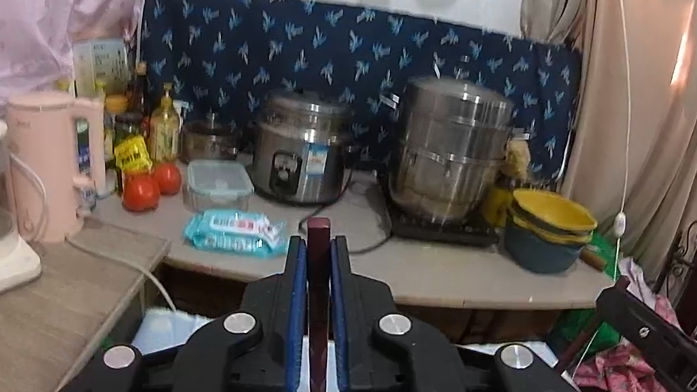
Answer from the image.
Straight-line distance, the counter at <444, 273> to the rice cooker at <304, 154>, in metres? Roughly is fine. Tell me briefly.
As the crow flies, the counter at <444, 273> to the rice cooker at <304, 154> is 0.42 metres.

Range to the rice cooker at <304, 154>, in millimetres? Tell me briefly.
The rice cooker at <304, 154> lies at roughly 928 millimetres from the camera.

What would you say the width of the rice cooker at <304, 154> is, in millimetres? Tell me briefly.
Width-wise, the rice cooker at <304, 154> comes in at 223 millimetres.

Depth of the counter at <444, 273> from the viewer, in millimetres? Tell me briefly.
The counter at <444, 273> sits 764 millimetres from the camera.

